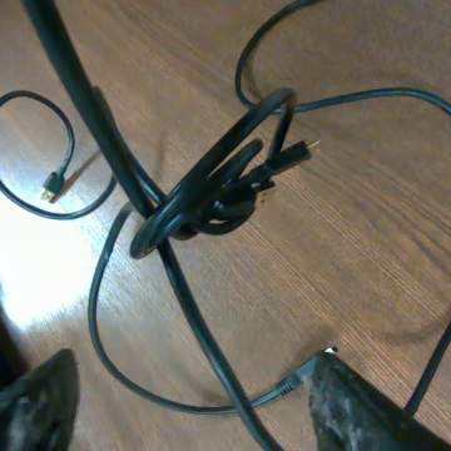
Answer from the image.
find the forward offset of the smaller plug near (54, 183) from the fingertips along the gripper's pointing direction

12.9 in ahead.

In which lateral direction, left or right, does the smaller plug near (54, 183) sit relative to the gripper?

Looks like left.

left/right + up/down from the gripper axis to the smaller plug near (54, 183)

It's 5.9 in left and 2.6 in down in the gripper's frame.

